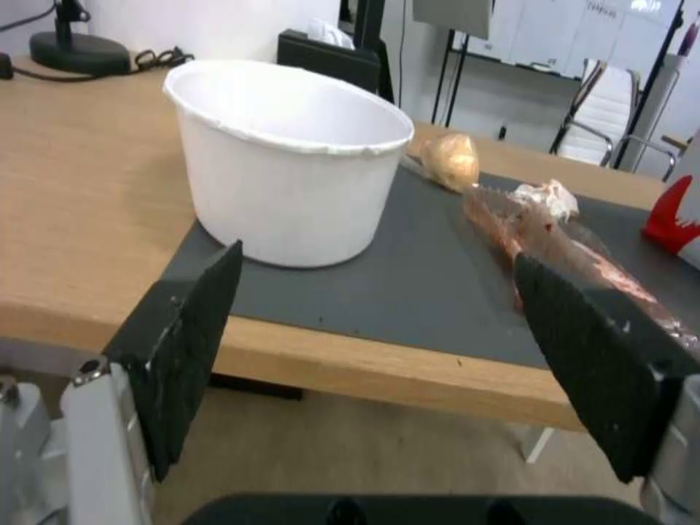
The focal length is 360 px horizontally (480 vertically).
Along the camera's viewing axis, the surface at (524, 278) is 0.122 metres out.
Relative to the camera, the surface at (414, 259) sits at a depth of 0.378 metres.
Between the surface at (380, 269) and the surface at (659, 100), the one lying at greater depth is the surface at (659, 100).
Measured point to point, the surface at (414, 259) and the surface at (524, 278) are 0.256 metres apart.
In camera coordinates, the surface at (268, 340) has a depth of 0.264 metres.
Along the viewing axis, the surface at (539, 95) lies beyond the surface at (370, 109) by 2.607 metres.
